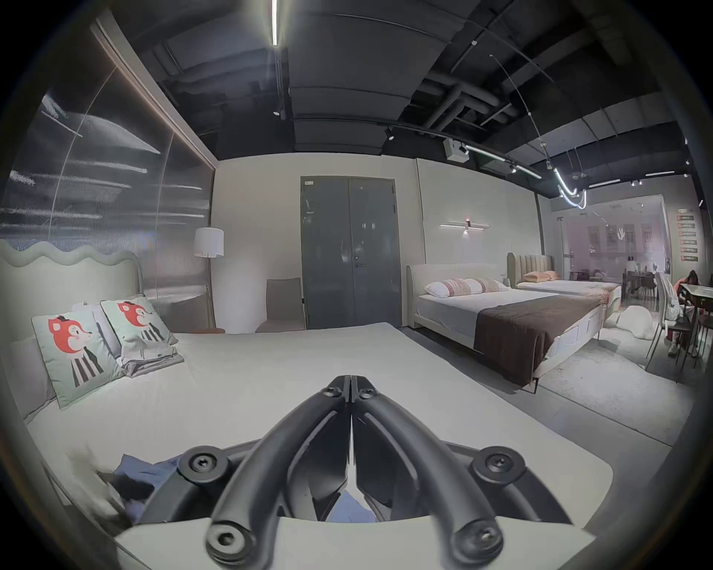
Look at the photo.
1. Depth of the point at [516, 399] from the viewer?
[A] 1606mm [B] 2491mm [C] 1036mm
C
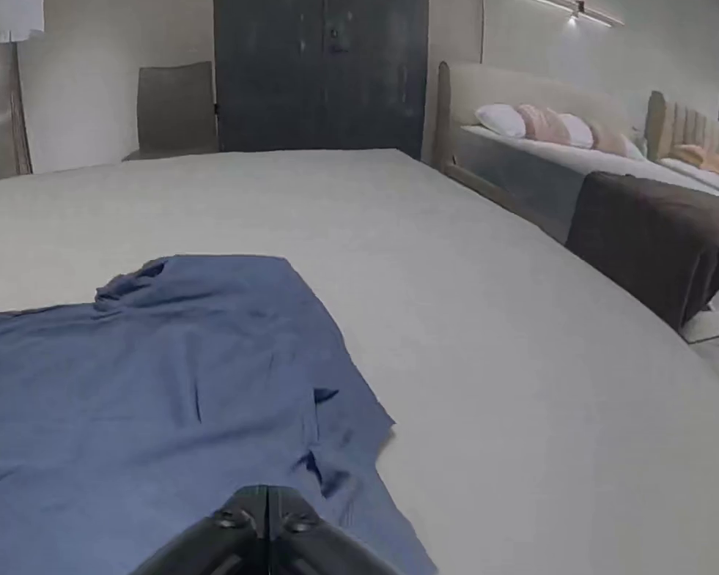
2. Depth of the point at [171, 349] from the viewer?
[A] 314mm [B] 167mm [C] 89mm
A
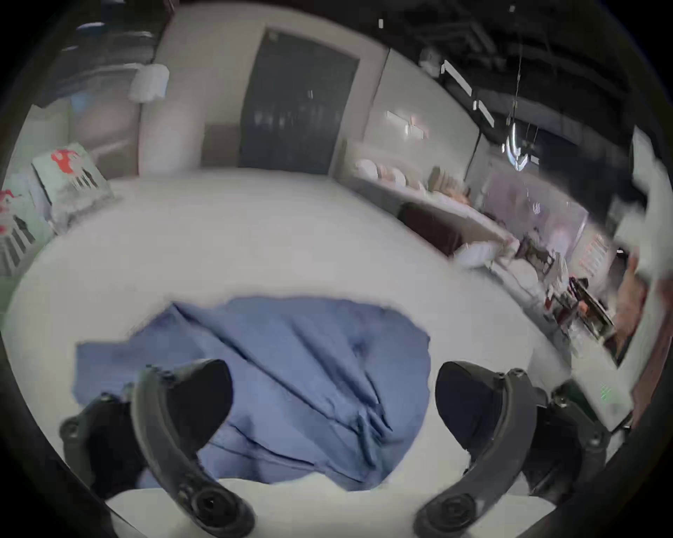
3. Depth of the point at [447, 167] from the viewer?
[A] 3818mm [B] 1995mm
A
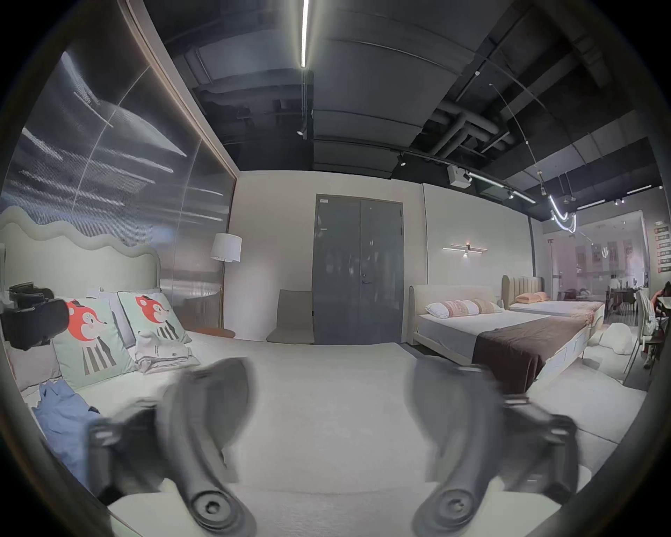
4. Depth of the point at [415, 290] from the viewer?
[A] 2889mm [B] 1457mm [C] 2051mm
A
